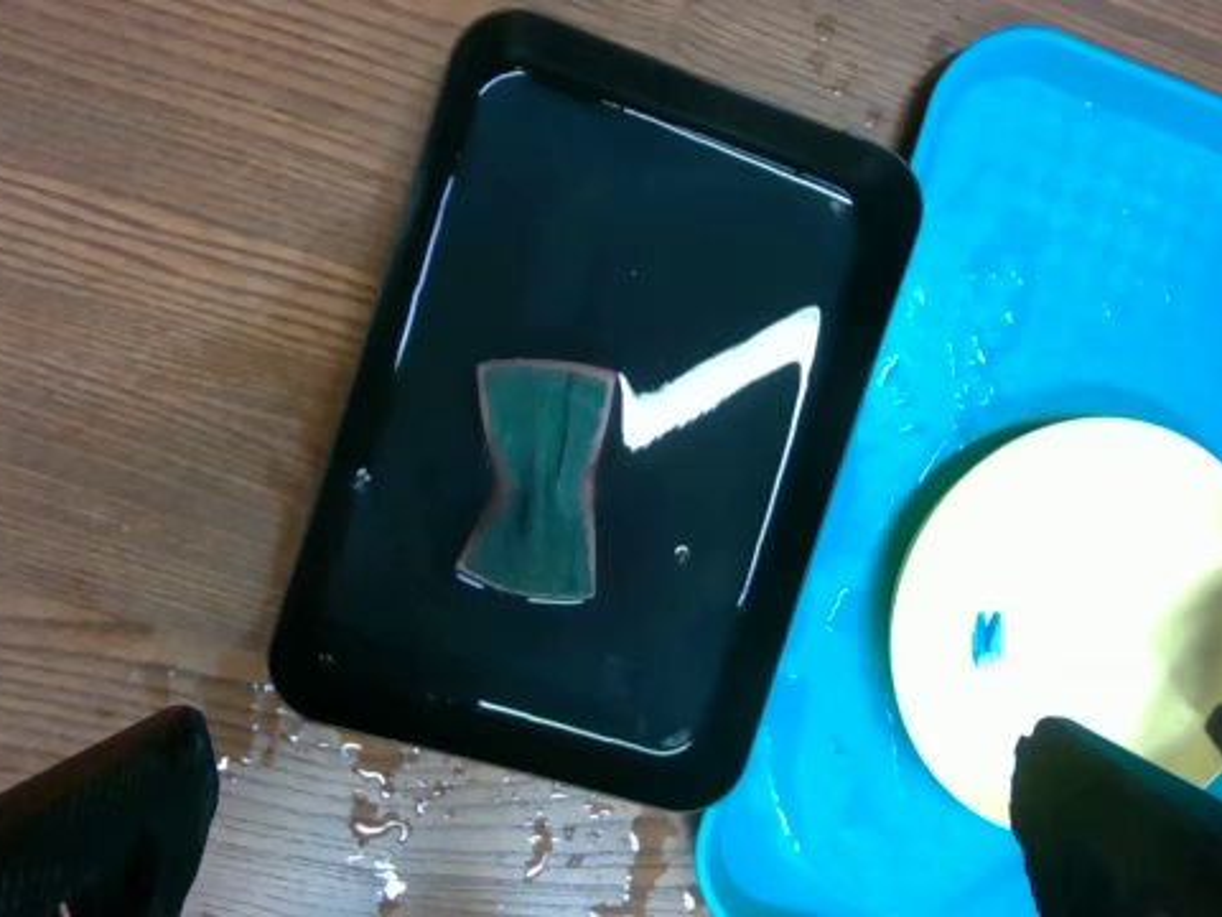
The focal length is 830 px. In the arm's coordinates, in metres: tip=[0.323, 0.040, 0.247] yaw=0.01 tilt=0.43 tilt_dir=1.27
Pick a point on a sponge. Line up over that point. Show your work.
Sponge: at (540, 480)
Spot straight below the gripper: (533, 519)
Error right in the image ≈ 0.002 m
Error up in the image ≈ 0.016 m
Image right, in the arm's axes = (cos(yaw), sin(yaw)) = (cos(0.01), sin(0.01)) = (1.000, 0.010)
Image up, in the arm's axes = (-sin(yaw), cos(yaw)) = (-0.010, 1.000)
Move = error right × image right + error up × image up = 0.002 × (1.000, 0.010) + 0.016 × (-0.010, 1.000) = (0.002, 0.016) m
New position = tip + move = (0.323, 0.040) + (0.002, 0.016) = (0.325, 0.056) m
Length of the move = √(0.002² + 0.016²) = 0.016 m
Lined up to begin with (within 0.02 m)? 0.016 < 0.02, so yes
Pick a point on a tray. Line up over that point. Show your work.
Tray: at (1123, 154)
Spot straight below the gripper: (533, 519)
Error right in the image ≈ 0.263 m
Error up in the image ≈ 0.159 m
Image right, in the arm's axes = (cos(yaw), sin(yaw)) = (cos(0.01), sin(0.01)) = (1.000, 0.010)
Image up, in the arm's axes = (-sin(yaw), cos(yaw)) = (-0.010, 1.000)
Move = error right × image right + error up × image up = 0.263 × (1.000, 0.010) + 0.159 × (-0.010, 1.000) = (0.261, 0.162) m
New position = tip + move = (0.323, 0.040) + (0.261, 0.162) = (0.584, 0.202) m
Length of the move = √(0.261² + 0.162²) = 0.307 m
Lined up to begin with (within 0.02 m)? 0.307 ≥ 0.02, so no
